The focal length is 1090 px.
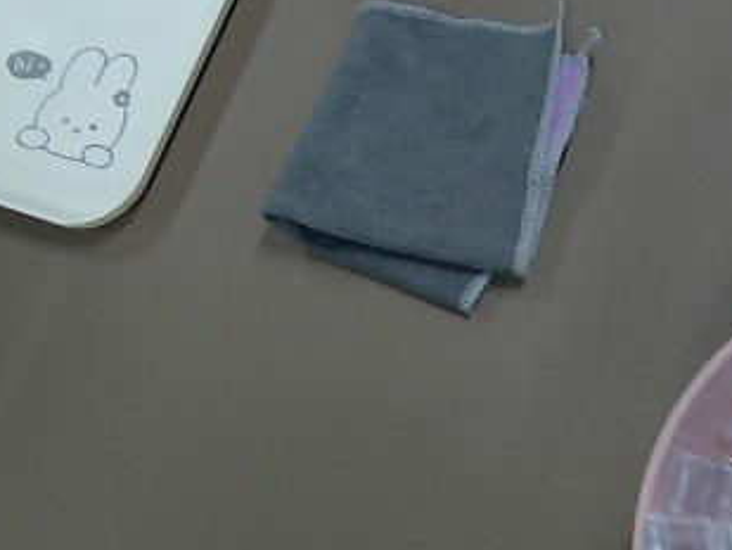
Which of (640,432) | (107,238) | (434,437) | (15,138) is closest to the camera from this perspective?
(640,432)

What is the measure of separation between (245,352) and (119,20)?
20.7cm

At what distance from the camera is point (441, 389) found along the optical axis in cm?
47.9

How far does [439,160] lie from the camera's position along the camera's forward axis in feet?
1.678

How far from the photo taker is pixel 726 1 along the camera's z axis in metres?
0.504

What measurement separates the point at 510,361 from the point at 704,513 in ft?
0.462

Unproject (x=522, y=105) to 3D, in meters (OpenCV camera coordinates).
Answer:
(0.072, -0.078, 0.508)

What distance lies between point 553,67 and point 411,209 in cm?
9.2

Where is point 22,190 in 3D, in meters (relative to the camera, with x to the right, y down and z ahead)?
(-0.173, -0.042, 0.592)

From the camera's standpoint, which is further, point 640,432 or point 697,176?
point 697,176

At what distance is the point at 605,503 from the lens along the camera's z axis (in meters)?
0.437

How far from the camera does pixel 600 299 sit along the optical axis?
1.543 ft

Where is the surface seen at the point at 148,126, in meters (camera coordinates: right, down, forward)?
(-0.109, -0.074, 0.582)

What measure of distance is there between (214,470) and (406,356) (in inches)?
3.98

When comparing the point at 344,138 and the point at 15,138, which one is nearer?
the point at 344,138

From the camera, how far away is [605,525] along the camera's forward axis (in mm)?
434

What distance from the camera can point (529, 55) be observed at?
1.698 feet

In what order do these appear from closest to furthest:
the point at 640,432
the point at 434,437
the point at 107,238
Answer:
the point at 640,432, the point at 434,437, the point at 107,238

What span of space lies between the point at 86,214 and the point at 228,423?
0.139 metres

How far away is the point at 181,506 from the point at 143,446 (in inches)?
1.40

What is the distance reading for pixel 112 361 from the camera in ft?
1.771

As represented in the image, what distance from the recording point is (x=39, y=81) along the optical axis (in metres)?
0.616

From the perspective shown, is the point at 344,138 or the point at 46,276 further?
the point at 46,276
